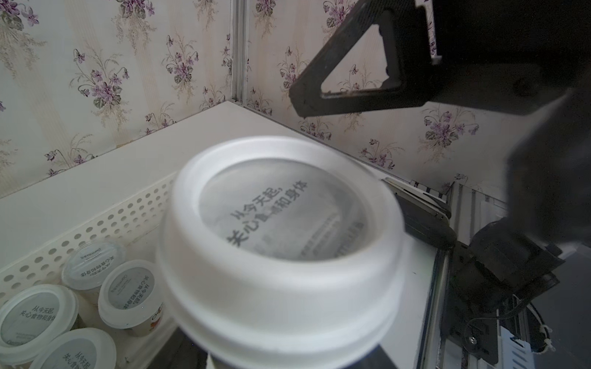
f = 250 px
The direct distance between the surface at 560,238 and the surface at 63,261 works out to 459 mm.
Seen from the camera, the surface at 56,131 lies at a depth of 473 mm.
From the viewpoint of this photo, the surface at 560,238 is 69 mm away.
